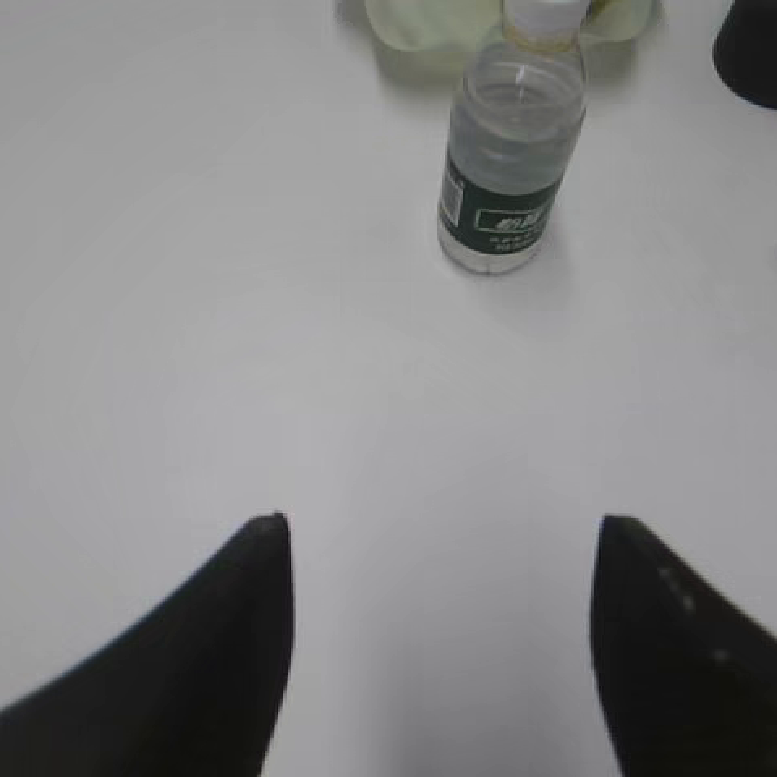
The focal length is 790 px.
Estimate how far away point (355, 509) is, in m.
0.38
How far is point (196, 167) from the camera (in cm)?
45.5
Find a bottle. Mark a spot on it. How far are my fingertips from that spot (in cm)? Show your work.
Where the fingertips would meet: at (442, 595), depth ≈ 12.0 cm
Bottle: at (518, 104), depth ≈ 32.7 cm
Ahead = object depth - fingertip depth = 32.7 - 12.0 = 20.7 cm
Right of the fingertips ≈ 3.6 cm
Down from the fingertips ≈ -14.0 cm
Total distance = sqrt(ahead^2 + right^2 + down^2) = sqrt(20.7^2 + 3.6^2 + (-14.0)^2) = 25.2 cm
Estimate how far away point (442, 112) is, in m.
0.48
